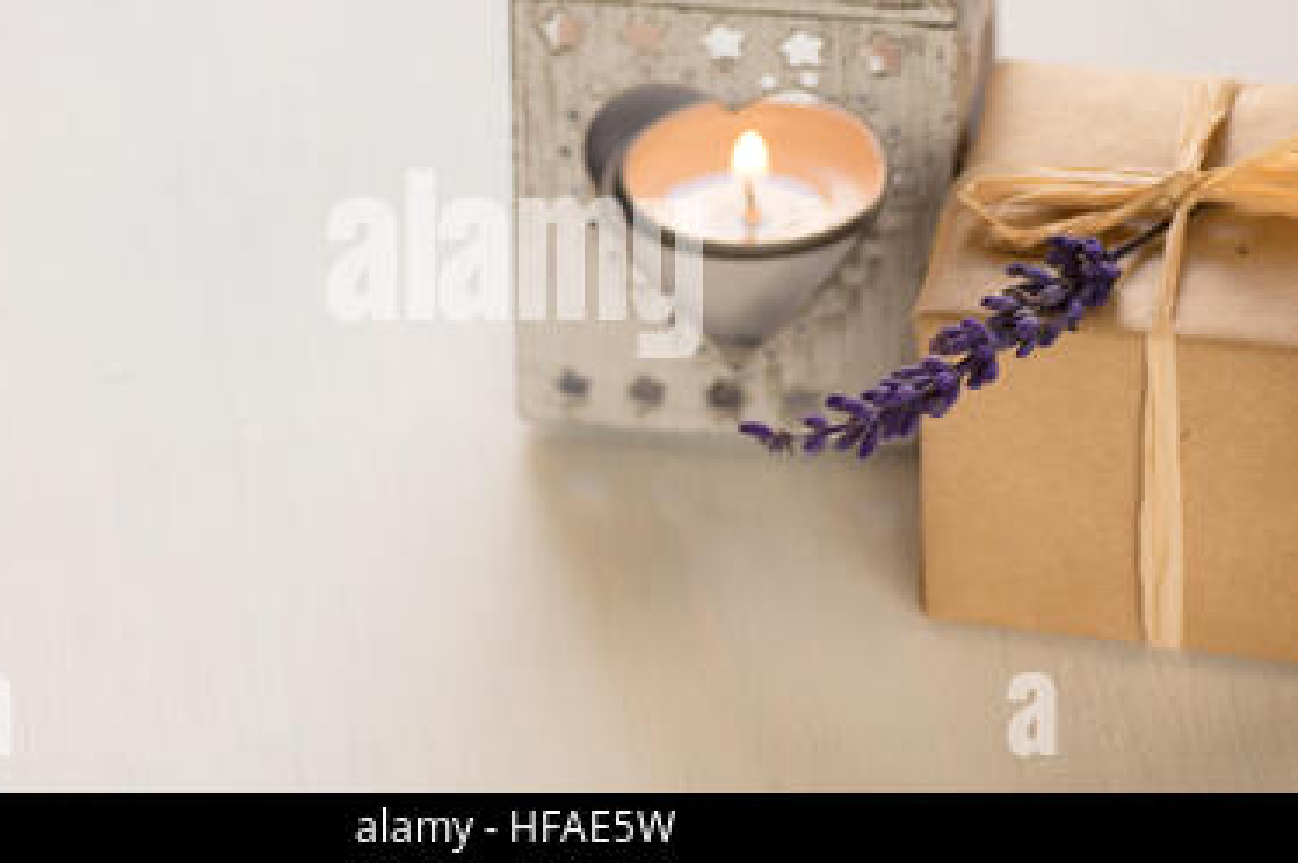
(1) Is the separation between the white wax candle at (732, 210) and the camera under 700 mm? Write 1 for yes and 0 for no.
Solution: 1
(2) How far away from the viewer does point (1136, 196) sit? Give it in millimetres.
Solution: 540 mm
(3) I need the actual distance from the white wax candle at (732, 210) to the lit tealight candle at (756, 203), not the on-screen one. Give it in millimetres.
Solution: 4 mm
